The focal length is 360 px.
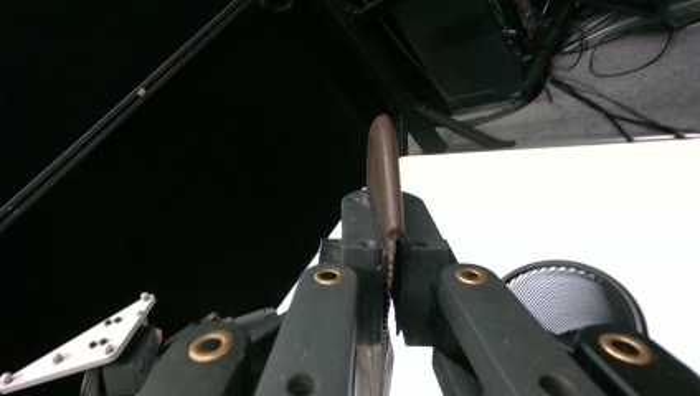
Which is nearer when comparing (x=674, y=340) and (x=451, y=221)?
(x=674, y=340)

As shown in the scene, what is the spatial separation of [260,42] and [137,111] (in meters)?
0.468

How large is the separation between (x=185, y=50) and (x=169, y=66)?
7.1 cm

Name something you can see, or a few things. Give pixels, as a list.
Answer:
- comb (383, 180)

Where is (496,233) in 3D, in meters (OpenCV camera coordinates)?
(0.165, 0.041, 0.402)

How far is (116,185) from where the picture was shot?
39.71 inches

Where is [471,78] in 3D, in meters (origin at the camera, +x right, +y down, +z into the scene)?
(0.534, -0.520, 1.563)

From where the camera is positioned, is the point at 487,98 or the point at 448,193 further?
the point at 487,98

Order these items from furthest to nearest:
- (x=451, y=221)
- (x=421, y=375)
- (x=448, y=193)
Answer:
(x=448, y=193) > (x=451, y=221) > (x=421, y=375)

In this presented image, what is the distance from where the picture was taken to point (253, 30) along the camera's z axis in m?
1.218

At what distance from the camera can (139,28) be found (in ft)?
3.292

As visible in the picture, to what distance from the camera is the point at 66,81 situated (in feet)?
3.017

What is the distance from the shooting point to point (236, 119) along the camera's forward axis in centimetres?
121.4

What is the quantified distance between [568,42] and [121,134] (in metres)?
1.818

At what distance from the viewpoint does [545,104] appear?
57.10 inches

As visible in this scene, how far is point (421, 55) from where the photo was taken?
5.066ft

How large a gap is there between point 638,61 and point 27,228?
78.13 inches

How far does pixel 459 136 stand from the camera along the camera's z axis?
1650 millimetres
